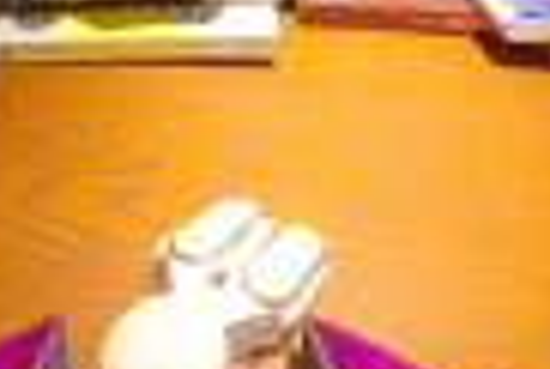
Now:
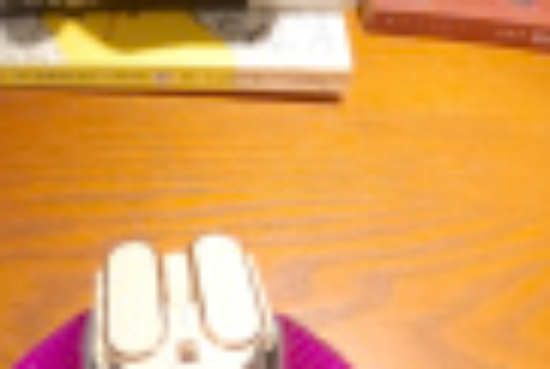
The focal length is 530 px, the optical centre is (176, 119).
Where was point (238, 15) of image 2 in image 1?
[193, 6]
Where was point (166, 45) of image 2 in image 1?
[138, 26]
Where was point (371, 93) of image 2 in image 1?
[298, 58]
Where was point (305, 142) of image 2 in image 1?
[244, 90]
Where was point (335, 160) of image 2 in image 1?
[267, 100]
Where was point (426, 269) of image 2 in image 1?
[341, 165]
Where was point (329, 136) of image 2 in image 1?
[263, 86]
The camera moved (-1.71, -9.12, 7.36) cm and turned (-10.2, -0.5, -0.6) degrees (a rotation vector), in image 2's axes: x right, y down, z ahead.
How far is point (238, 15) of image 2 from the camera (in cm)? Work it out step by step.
Match in image 1: (193, 6)
Lens distortion: small
With the camera's turn undone = (193, 6) rotated by (10.2, 0.5, 0.6) degrees = (201, -98)
Parallax in y = -98 − 15 = -113 px
Pixels from centre = -98 − 119 = -217 px
Depth = (focal length × move down − pixels from centre × move ahead) ÷ parallax = (530 × (-9.12) − (-217) × 7.36) ÷ (-113) = (-4833.6 − (-1597.12)) ÷ (-113) = -3236.48 ÷ (-113) = 28.6 cm
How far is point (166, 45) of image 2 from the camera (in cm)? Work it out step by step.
Match in image 1: (138, 26)
Lens distortion: small
With the camera's turn undone = (138, 26) rotated by (10.2, 0.5, 0.6) degrees = (142, -76)
Parallax in y = -76 − 45 = -121 px
Pixels from centre = -76 − 119 = -195 px
Depth = (focal length × move down − pixels from centre × move ahead) ÷ parallax = (530 × (-9.12) − (-195) × 7.36) ÷ (-121) = (-4833.6 − (-1435.2)) ÷ (-121) = -3398.4 ÷ (-121) = 28.1 cm
